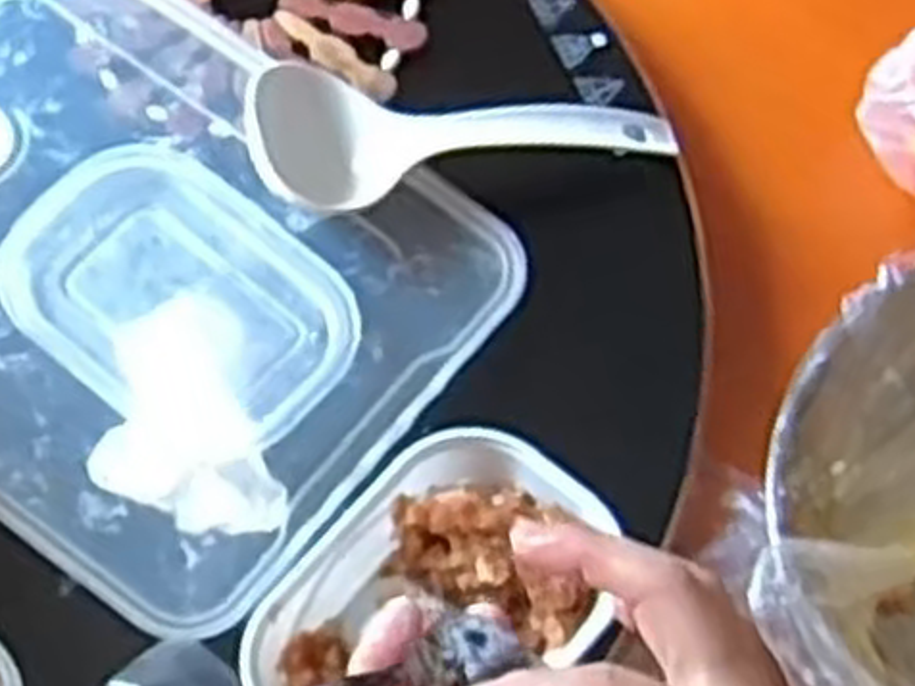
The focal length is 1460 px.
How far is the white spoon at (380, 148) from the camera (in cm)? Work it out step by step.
Edge pixels: (247, 93), (677, 156)
True span across the line of sight ≈ 19.4 cm
Span in the image = √((677 - 247)² + (156 - 93)²) = 435 px
Distance = focal length × true span / span in the image = 1460 × 19.4 / 435 = 65.1 cm
